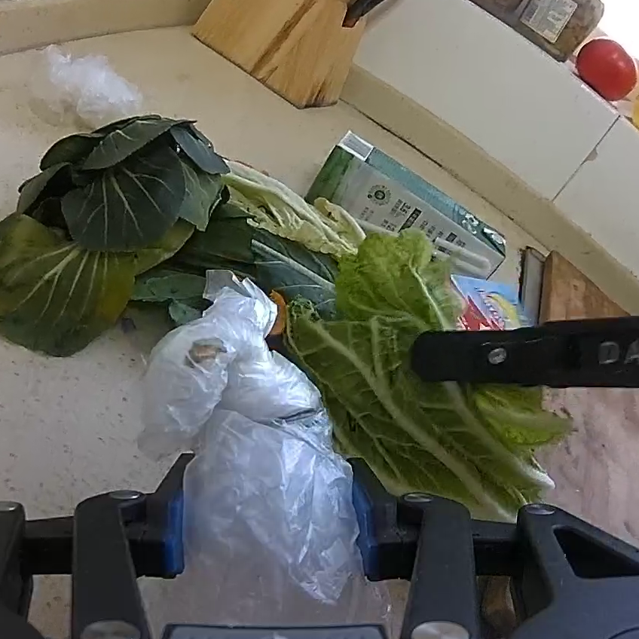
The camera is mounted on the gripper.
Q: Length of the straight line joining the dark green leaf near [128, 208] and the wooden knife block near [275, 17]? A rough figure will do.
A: approx. 0.36 m
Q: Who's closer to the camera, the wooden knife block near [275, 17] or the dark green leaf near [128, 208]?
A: the dark green leaf
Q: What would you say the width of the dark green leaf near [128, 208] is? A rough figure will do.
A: approx. 0.05 m
